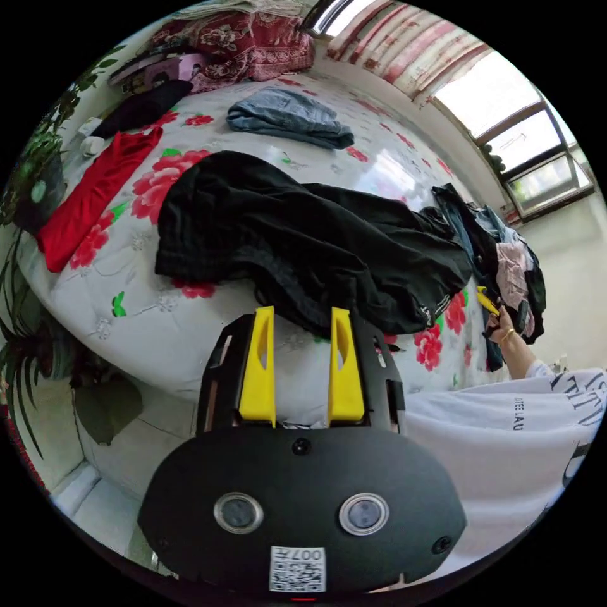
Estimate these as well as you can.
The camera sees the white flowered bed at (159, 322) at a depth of 17 cm.
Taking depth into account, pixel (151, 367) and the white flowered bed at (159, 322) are 6 cm apart.
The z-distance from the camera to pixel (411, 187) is 45 cm.
